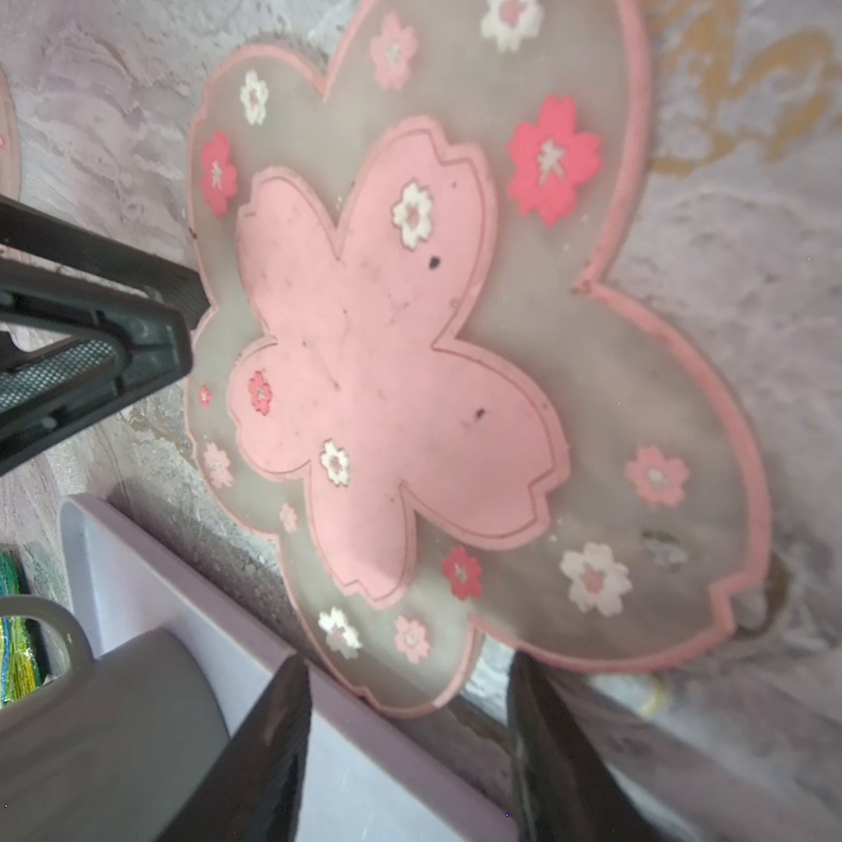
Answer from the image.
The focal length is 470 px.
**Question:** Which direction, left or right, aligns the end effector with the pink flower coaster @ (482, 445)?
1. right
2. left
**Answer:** 1. right

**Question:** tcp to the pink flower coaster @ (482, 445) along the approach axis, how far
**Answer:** 0.018 m

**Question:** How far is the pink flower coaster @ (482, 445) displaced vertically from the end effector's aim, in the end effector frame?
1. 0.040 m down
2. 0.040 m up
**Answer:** 2. 0.040 m up

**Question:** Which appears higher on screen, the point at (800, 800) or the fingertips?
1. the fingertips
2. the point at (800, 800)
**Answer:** 1. the fingertips

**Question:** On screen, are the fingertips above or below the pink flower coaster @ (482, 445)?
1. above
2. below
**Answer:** 2. below

